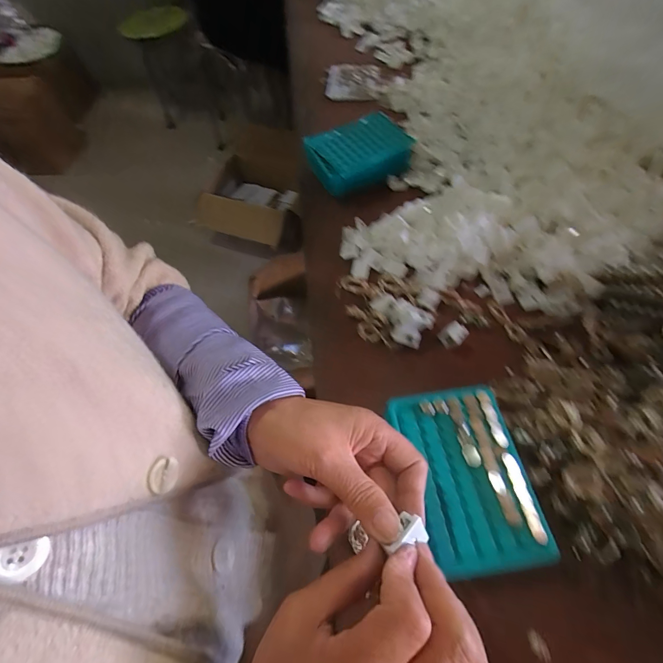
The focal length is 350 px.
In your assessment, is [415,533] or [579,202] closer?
[415,533]

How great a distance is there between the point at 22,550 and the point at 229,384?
5.20 inches

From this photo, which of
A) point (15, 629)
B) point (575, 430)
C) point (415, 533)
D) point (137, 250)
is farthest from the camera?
point (137, 250)

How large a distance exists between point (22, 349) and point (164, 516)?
137 mm

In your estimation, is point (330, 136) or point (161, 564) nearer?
point (161, 564)

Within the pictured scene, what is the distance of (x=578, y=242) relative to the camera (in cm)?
41.3

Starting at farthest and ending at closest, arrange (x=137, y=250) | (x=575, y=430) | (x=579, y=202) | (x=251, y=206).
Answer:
(x=251, y=206) > (x=579, y=202) > (x=137, y=250) > (x=575, y=430)

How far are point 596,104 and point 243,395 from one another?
0.579 m

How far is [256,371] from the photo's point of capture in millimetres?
260

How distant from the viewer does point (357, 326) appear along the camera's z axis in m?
0.392

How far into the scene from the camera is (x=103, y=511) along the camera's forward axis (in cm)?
19.4

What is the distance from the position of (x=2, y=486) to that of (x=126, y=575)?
83mm

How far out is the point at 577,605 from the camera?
263 millimetres

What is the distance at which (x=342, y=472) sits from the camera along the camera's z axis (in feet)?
0.720

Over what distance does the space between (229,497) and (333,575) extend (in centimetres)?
13.4

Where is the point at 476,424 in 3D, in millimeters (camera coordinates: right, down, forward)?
(125, 81, 305)

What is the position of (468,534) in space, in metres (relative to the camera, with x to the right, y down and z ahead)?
(0.103, 0.153, 0.264)

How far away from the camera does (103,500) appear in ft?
0.636

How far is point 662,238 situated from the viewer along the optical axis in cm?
40.1

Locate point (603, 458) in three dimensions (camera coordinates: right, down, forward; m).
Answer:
(0.213, 0.099, 0.275)

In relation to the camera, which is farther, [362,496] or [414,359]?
[414,359]

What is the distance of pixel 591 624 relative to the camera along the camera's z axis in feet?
0.845

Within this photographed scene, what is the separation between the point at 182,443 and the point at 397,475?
0.501 feet
